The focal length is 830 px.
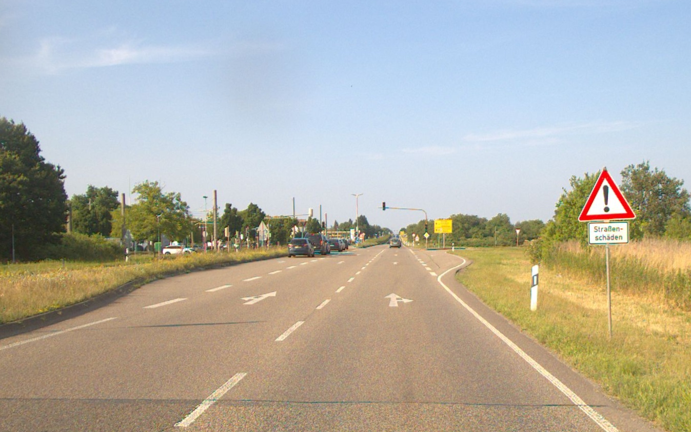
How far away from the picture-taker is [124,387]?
8.43 metres

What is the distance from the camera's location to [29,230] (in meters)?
61.5

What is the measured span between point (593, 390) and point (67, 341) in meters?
7.60

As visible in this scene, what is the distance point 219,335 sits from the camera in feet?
43.0

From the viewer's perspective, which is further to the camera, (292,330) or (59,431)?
(292,330)

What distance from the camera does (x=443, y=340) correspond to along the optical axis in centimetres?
1240

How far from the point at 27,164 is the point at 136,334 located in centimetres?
5550

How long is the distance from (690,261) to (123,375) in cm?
1479

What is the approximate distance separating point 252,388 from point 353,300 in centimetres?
1204

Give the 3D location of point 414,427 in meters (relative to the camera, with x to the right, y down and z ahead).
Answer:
(0.55, 1.62, 6.59)

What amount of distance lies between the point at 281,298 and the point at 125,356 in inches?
413

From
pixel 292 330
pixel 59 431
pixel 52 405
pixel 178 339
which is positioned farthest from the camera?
pixel 292 330

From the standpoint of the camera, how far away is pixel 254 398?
25.7ft

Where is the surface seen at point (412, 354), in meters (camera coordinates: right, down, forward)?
(0.89, 1.76, 10.96)

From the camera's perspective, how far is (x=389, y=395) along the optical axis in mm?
8154

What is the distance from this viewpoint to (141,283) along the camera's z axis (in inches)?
1042

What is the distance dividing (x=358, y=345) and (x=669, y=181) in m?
50.2

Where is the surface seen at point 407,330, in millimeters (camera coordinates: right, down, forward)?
(1026, 1816, 13669)

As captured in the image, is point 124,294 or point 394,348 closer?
point 394,348

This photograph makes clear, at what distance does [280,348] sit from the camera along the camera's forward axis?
11.4 metres

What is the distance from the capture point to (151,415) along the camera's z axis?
7.08 metres

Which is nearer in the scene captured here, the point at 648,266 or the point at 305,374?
the point at 305,374

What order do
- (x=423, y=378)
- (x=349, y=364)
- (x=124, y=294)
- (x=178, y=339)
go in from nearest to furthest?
1. (x=423, y=378)
2. (x=349, y=364)
3. (x=178, y=339)
4. (x=124, y=294)
